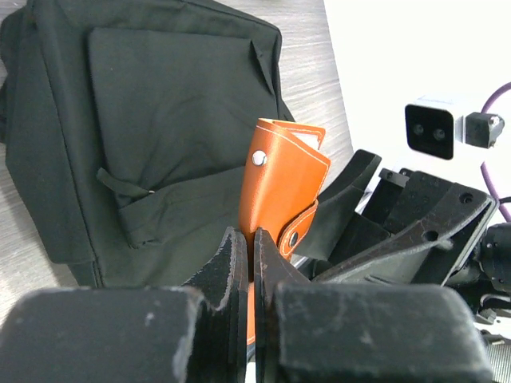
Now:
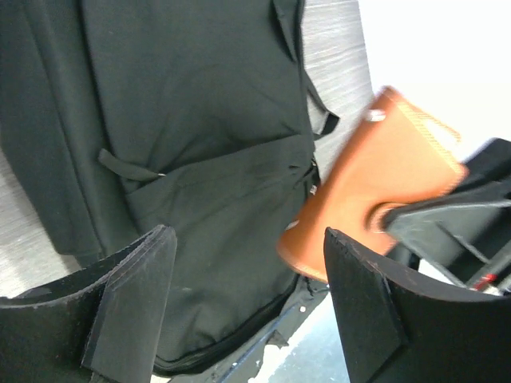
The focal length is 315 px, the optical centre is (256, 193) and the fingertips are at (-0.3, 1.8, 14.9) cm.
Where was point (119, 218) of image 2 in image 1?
[111, 230]
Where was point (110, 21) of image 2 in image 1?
[111, 60]
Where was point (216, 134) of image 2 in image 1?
[201, 157]
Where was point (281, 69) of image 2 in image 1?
[260, 100]
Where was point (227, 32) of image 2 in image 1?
[212, 69]
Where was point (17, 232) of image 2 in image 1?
[13, 246]
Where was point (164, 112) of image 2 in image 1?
[154, 136]
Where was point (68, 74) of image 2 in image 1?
[73, 101]
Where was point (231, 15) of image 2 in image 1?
[216, 55]
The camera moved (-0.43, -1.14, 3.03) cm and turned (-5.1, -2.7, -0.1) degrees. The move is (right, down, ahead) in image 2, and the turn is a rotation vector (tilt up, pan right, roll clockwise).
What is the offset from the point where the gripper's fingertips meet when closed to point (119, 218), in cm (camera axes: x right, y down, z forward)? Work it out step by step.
Same point in image 1: (111, 230)
Lens distortion: small
Without the rotation = (111, 230) rotated by (5.1, 2.7, 0.1) degrees = (129, 201)
Parallax in y = 201 − 218 = -17 px
Pixels from centre = 201 − 193 = 8 px
Depth = (focal length × move down − pixels from centre × move ahead) / parallax = (315 × (-1.14) − 8 × 3.03) / (-17) = (-359.1 − 24.24) / (-17) = -383.34 / (-17) = 22.5 cm
Right of the camera = (x − centre x) × depth / focal length = (119 − 256) × 22.5 / 315 = -9.8 cm
Down from the camera = (y − centre y) × depth / focal length = (218 − 193) × 22.5 / 315 = 1.8 cm
Offset = (right, down, depth) − fingertips = (-9.8, 1.8, 22.5) − (-0.3, 1.8, 14.9) = (-9.5, 0.0, 7.6) cm
Between the fingers? no
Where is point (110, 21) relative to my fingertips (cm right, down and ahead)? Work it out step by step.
Same point in image 1: (111, 60)
Lens distortion: small
Without the rotation = (111, 60) rotated by (5.1, 2.7, 0.1) degrees = (123, 29)
Parallax in x = 123 − 110 = 13 px
Pixels from centre = 123 − 256 = -133 px
Depth = (focal length × move right − pixels from centre × move ahead) / parallax = (315 × (-0.43) − (-133) × 3.03) / 13 = (-135.45 − (-402.99)) / 13 = 267.54 / 13 = 20.6 cm
Right of the camera ≈ -9.7 cm
Down from the camera ≈ -11.4 cm
Offset = (right, down, depth) − fingertips = (-9.7, -11.4, 20.6) − (-0.3, 1.8, 14.9) = (-9.4, -13.2, 5.7) cm
Between the fingers? no
